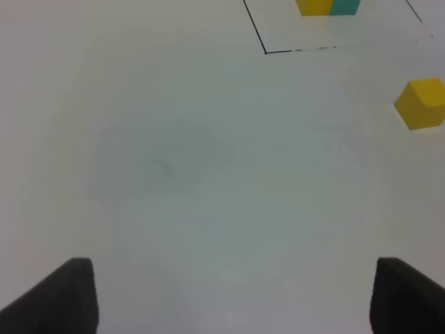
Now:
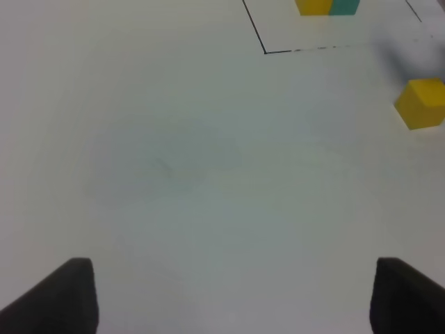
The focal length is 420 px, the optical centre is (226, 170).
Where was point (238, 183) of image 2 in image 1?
[239, 183]
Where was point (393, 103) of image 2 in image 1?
[394, 103]
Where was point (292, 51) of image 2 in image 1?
[293, 51]
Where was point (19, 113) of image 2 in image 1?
[21, 113]
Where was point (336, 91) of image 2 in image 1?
[336, 91]
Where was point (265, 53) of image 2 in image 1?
[266, 53]
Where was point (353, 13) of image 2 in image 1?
[354, 13]
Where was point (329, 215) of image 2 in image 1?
[330, 215]
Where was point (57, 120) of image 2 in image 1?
[58, 120]
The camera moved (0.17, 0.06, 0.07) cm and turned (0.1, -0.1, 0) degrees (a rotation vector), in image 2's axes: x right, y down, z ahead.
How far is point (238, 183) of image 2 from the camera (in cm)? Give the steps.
Same point in image 1: (239, 183)
Lens distortion: small
Without the rotation = (239, 183) rotated by (-0.1, 0.1, 0) degrees = (240, 184)
Disparity in x = 240 − 238 = 2 px, too small to triangulate
Depth ≈ 40.2 cm
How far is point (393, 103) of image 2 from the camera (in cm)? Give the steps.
Same point in image 1: (394, 103)
Lens distortion: small
Without the rotation = (394, 103) rotated by (-0.1, 0.1, 0) degrees = (395, 104)
Disparity in x = 395 − 393 = 2 px, too small to triangulate
Depth ≈ 48.3 cm
